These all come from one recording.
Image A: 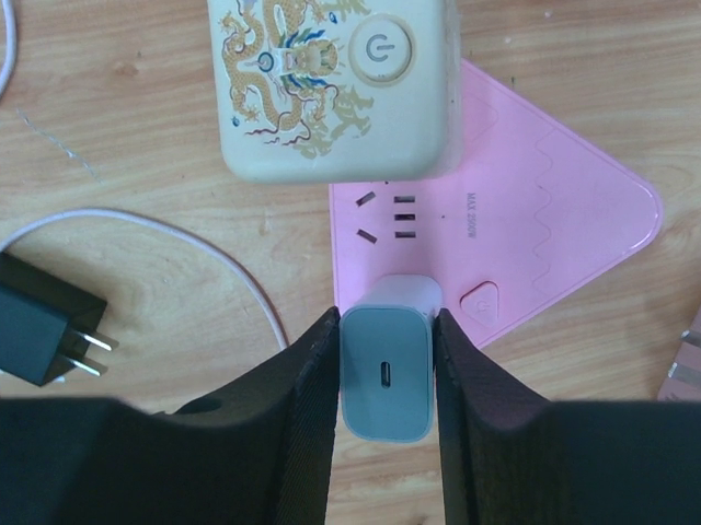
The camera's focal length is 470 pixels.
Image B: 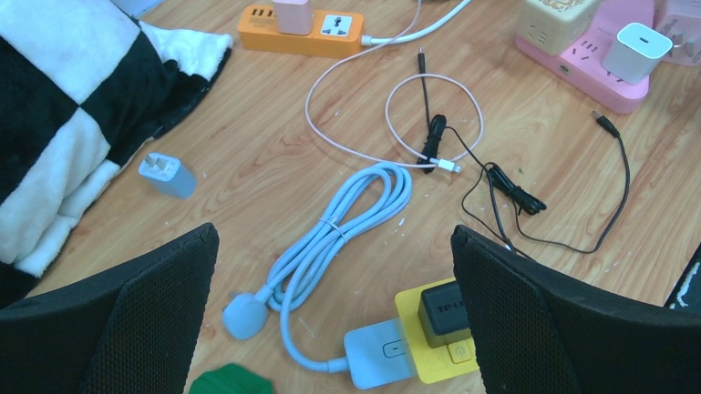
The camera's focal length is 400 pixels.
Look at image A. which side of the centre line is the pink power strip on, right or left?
Right
